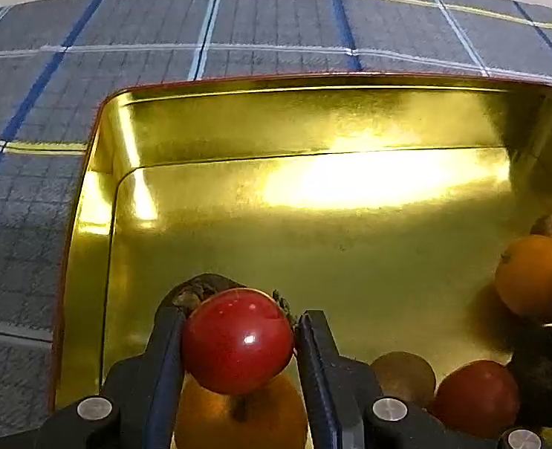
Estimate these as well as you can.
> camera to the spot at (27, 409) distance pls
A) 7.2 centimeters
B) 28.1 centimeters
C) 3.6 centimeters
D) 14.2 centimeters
D
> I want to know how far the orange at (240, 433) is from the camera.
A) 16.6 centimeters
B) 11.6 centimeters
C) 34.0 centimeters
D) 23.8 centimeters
B
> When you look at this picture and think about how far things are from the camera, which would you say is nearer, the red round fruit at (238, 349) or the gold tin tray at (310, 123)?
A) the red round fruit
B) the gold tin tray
A
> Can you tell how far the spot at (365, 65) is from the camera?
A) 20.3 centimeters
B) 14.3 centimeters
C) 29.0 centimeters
C
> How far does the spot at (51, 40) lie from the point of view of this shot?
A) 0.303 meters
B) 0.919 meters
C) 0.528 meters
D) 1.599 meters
A
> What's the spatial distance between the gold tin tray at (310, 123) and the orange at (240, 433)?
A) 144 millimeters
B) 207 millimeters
A
